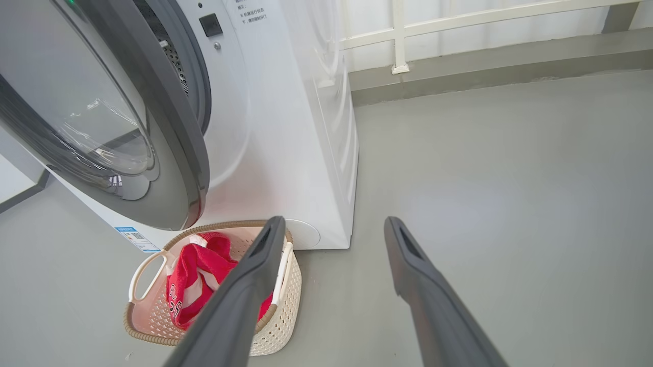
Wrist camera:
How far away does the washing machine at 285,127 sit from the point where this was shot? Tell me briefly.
In this image, the depth of the washing machine at 285,127 is roughly 367 mm.
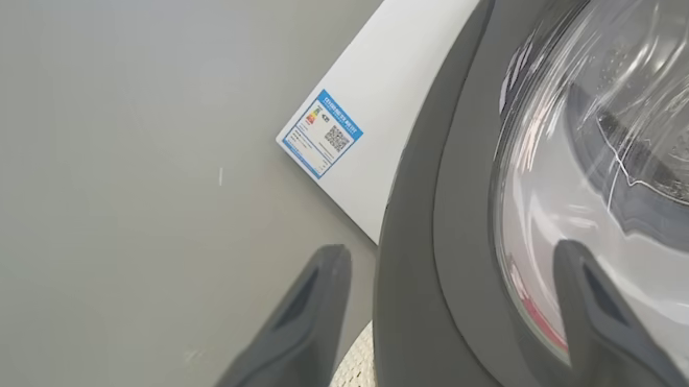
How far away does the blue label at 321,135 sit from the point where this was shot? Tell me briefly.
In this image, the depth of the blue label at 321,135 is roughly 619 mm.
